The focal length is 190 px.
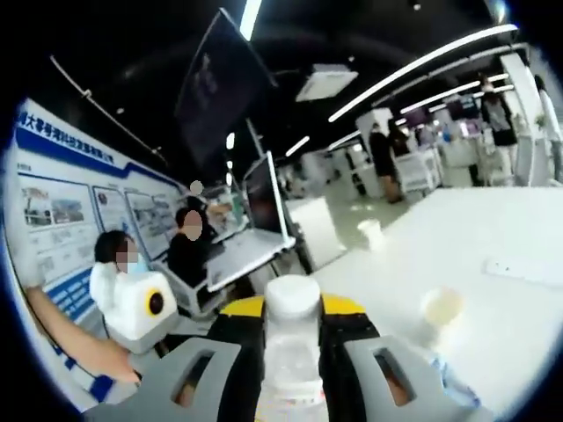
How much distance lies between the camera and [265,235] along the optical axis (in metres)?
0.628

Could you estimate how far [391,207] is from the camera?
2.867 meters

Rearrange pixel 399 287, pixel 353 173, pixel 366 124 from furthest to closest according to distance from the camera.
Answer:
pixel 353 173 > pixel 366 124 > pixel 399 287

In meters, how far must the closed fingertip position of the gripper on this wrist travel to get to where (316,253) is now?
1.964

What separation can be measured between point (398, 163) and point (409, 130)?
1.023m

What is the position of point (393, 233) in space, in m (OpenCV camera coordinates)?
(0.376, 0.070, 0.603)

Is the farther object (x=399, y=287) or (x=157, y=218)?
(x=157, y=218)

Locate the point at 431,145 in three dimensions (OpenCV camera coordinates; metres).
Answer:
(2.401, -1.174, 2.337)

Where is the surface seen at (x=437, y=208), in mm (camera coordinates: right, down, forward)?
(618, -23, 603)

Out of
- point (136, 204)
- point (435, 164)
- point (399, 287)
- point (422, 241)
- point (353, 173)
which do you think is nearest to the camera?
point (399, 287)

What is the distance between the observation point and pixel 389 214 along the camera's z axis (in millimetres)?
2619

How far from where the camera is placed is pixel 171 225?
3251 mm

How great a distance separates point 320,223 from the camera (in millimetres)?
2030

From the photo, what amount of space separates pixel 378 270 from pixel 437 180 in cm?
269.3

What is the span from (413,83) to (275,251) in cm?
508.9

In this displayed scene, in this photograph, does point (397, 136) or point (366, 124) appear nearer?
point (397, 136)

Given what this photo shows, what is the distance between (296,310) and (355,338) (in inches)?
1.70

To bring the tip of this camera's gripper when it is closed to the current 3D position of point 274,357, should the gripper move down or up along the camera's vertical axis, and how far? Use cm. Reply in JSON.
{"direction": "down", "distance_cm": 22.9}

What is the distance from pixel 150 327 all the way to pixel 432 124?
3.730 metres

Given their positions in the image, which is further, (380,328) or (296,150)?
(296,150)

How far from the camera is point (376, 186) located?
385.9 cm

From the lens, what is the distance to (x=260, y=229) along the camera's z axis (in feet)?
2.260

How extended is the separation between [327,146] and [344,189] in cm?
116.4

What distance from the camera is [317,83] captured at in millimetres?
2449

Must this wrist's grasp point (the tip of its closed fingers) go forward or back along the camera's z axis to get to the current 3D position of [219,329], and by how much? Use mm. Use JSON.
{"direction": "back", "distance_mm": 62}

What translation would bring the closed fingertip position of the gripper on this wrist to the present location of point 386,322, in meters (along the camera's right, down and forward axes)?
(0.171, 0.149, 0.147)

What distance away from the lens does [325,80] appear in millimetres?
2415
